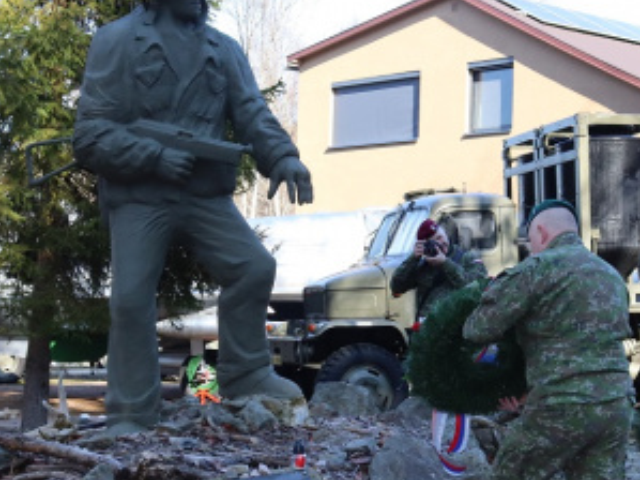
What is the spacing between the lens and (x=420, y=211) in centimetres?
1241

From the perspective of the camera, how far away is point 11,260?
445 inches

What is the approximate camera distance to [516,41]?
74.8ft

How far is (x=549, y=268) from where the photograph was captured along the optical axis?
4.76 metres

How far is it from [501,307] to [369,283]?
728 centimetres

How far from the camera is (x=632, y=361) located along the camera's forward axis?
12017 mm

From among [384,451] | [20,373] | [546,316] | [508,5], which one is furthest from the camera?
[508,5]

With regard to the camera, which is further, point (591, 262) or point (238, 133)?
point (238, 133)

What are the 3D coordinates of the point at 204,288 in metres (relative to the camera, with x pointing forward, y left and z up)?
(12.49, 1.16, -0.49)

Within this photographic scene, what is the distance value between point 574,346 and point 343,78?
20.8m

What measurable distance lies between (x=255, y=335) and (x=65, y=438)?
1.33m

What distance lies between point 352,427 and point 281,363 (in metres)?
5.39

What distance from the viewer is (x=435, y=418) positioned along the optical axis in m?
7.34

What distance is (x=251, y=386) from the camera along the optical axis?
7.37 m

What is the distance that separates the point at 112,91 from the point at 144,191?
0.58 metres

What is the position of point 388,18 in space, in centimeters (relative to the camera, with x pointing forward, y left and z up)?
(2455, -133, 432)

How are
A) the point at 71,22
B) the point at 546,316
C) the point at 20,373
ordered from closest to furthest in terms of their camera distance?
1. the point at 546,316
2. the point at 71,22
3. the point at 20,373

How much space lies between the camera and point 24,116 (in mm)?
10990

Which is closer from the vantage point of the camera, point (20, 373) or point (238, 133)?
point (238, 133)

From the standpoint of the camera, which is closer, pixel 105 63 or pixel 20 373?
pixel 105 63

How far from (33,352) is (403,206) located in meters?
3.99

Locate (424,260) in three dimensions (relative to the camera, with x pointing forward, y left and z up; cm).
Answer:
(795, -67, -13)

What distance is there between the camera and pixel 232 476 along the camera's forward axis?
5.79 meters
